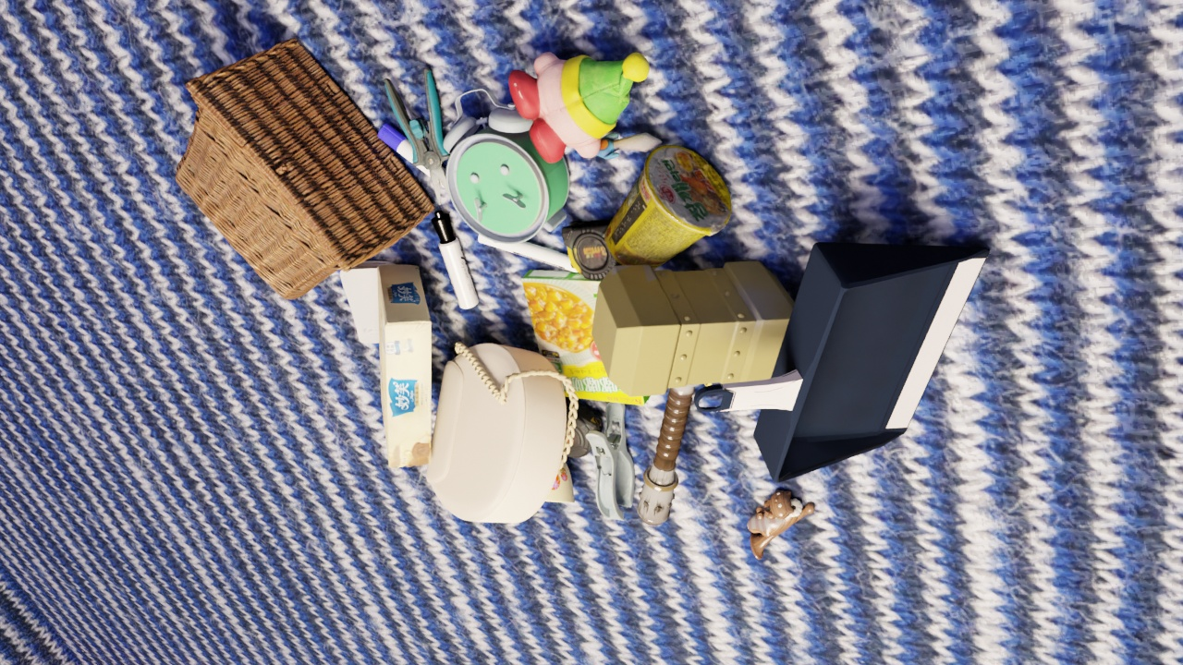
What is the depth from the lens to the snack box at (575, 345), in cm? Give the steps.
Edge pixels: (551, 270), (605, 402)
Actual size across the view: about 16.9 cm
Size in the image = sqrt((605 - 551)^2 + (402 - 270)^2) = 143 px
Focal length: about 850 px
Depth = focal length * actual size / size in the image = 850 * 16.9 / 143 = 100.5 cm
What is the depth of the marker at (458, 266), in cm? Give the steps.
Edge pixels: (437, 210), (471, 308)
Actual size across the view: about 12.6 cm
Size in the image = sqrt((471 - 437)^2 + (308 - 210)^2) = 104 px
Depth = focal length * actual size / size in the image = 850 * 12.6 / 104 = 103.0 cm
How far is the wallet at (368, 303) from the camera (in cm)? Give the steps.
Edge pixels: (377, 260), (365, 345)
Actual size across the view: about 11.2 cm
Size in the image = sqrt((377 - 365)^2 + (345 - 260)^2) = 86 px
Depth = focal length * actual size / size in the image = 850 * 11.2 / 86 = 110.7 cm
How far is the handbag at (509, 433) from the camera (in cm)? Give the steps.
Edge pixels: (498, 343), (498, 522)
Actual size across the view: about 21.6 cm
Size in the image = 522 - 343 = 179 px
Depth = focal length * actual size / size in the image = 850 * 21.6 / 179 = 102.6 cm
